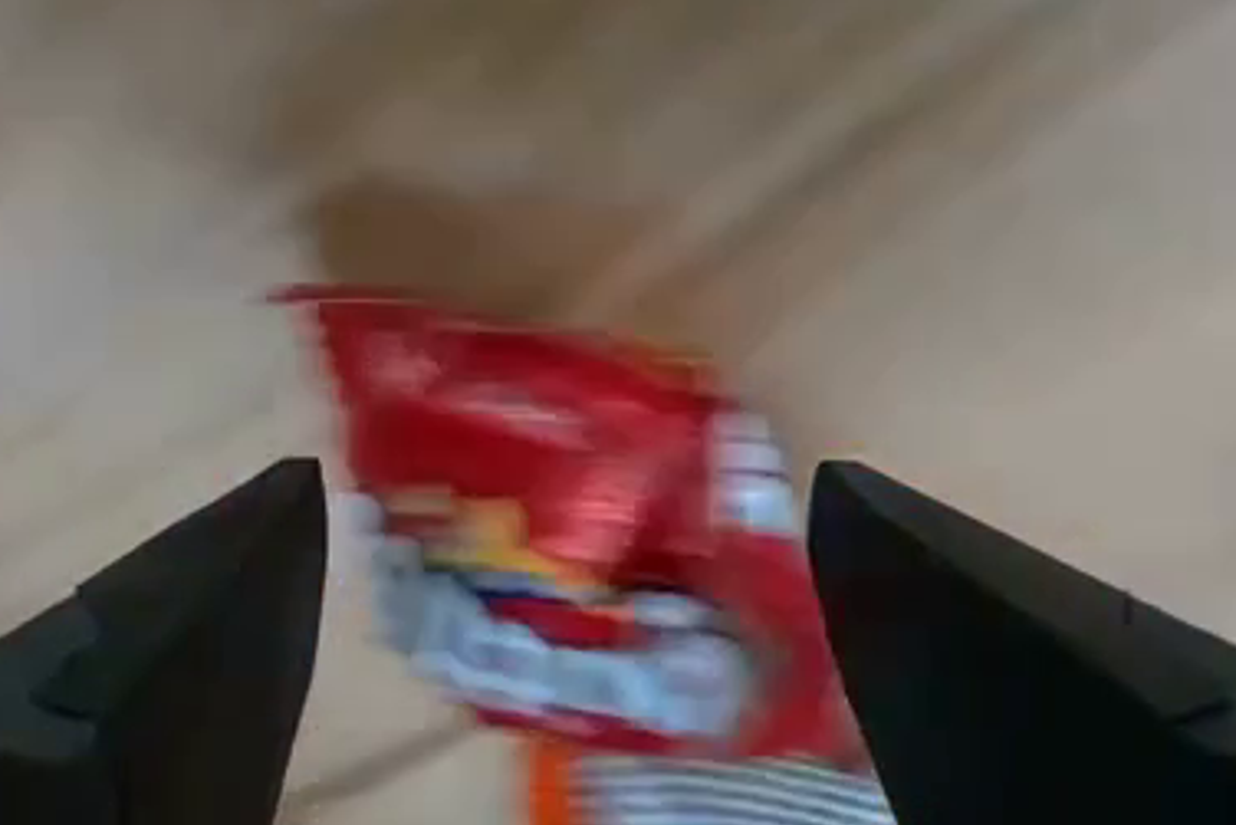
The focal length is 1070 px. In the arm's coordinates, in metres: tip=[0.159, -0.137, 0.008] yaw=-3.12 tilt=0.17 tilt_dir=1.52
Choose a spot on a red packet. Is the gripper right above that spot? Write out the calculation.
Red packet: pixel (557, 537)
Where the gripper would land: (581, 516)
Error right in the image ≈ -0.003 m
Error up in the image ≈ 0.006 m
Image right, in the arm's axes = (cos(yaw), sin(yaw)) = (cos(-3.12), sin(-3.12)) = (-1.000, -0.022)
Image up, in the arm's axes = (-sin(yaw), cos(yaw)) = (0.022, -1.000)
Move = error right × image right + error up × image up = -0.003 × (-1.000, -0.022) + 0.006 × (0.022, -1.000) = (0.003, -0.006) m
Target = tip + move = (0.159, -0.137) + (0.003, -0.006) = (0.162, -0.143) m
Length of the move = √(0.003² + (-0.006)²) = 0.007 m
Lined up (within 0.02 m)? 0.007 < 0.02, so yes
